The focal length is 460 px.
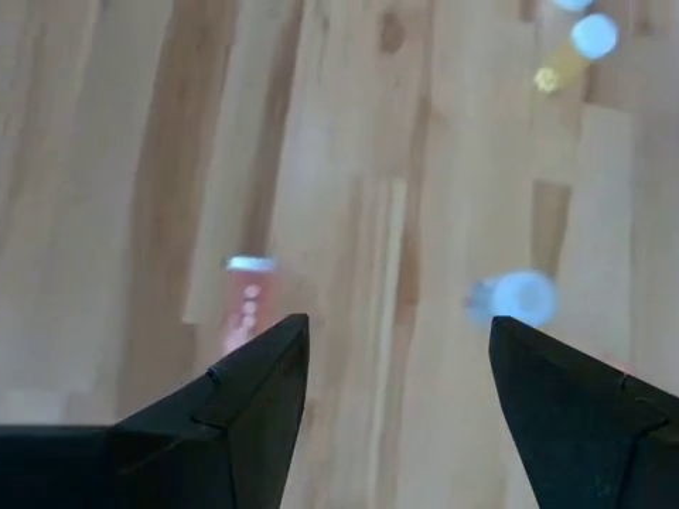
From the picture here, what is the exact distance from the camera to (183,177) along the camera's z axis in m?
0.30

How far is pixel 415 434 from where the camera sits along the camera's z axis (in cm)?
29.5

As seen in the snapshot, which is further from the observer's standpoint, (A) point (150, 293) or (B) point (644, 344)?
(B) point (644, 344)

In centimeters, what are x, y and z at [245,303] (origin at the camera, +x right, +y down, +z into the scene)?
(-5.9, 3.1, 29.2)

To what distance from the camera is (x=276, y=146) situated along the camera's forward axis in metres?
0.31

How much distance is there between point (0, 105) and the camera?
29.6cm

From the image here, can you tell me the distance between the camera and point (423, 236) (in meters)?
0.32

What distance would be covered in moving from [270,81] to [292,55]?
0.98 inches

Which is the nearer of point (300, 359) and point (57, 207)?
point (300, 359)

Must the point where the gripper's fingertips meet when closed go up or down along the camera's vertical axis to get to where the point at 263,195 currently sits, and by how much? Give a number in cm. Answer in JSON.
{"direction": "up", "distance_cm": 5.9}

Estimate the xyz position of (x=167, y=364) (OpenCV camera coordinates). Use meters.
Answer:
(-0.105, 0.067, 0.285)

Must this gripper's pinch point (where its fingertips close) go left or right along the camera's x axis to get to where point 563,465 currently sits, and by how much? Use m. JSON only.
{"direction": "right", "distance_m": 0.021}

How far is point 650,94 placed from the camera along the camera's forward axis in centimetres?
35.5

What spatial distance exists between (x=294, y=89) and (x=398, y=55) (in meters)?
0.08

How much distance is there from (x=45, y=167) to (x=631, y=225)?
0.41 meters

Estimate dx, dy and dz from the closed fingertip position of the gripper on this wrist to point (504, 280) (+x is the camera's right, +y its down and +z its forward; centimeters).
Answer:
(7.8, -0.5, 15.0)

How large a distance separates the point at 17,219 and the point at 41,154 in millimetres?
43

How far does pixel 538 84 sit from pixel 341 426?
0.29m

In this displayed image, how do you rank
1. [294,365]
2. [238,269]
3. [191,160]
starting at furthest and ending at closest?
[191,160]
[238,269]
[294,365]

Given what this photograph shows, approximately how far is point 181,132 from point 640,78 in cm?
35.6

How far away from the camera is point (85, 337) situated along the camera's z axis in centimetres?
28.2

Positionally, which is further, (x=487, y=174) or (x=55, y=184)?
(x=487, y=174)

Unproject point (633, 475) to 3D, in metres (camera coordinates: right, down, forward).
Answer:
(0.039, 0.030, 0.058)

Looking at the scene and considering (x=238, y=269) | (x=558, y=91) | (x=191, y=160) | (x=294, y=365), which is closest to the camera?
(x=294, y=365)

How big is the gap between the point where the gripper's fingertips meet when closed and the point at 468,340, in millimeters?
215

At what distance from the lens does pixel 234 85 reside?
316 mm

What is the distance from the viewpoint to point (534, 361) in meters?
0.08
